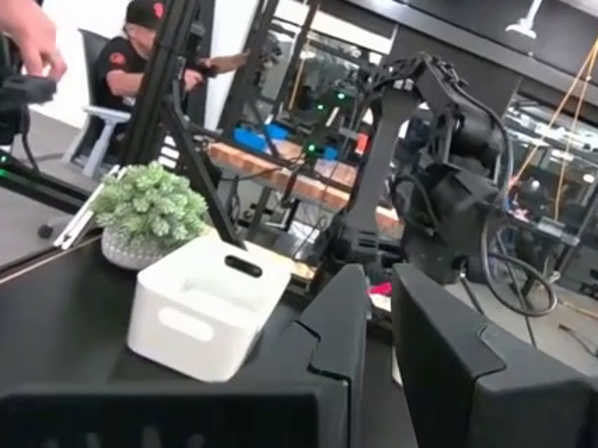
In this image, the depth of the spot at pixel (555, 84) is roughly 413.5 cm.
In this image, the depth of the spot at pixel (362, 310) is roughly 8.1 cm.
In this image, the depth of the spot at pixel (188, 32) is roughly 80.2 cm.
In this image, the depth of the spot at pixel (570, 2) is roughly 404.0 cm.
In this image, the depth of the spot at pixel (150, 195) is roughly 67.2 cm.
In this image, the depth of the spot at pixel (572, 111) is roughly 414.9 cm.
